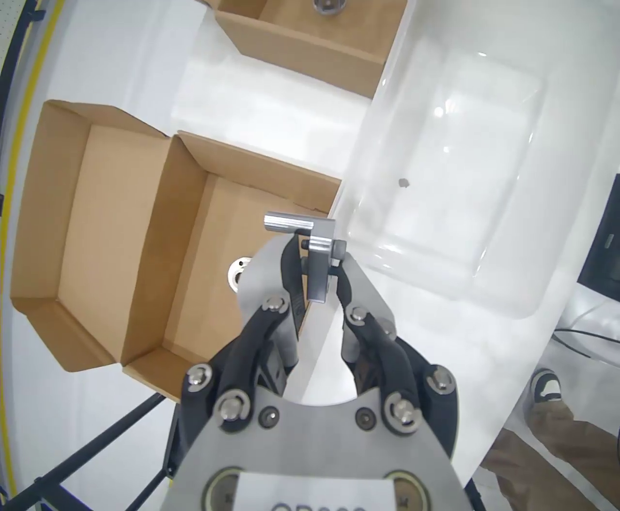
please estimate depth for point 305,98 Roughly 11.5 in.
What's the length of the vector from point 178,358 to point 542,303? Estimated: 19.6 in.
distance camera point 225,480 About 2.0 in from the camera.
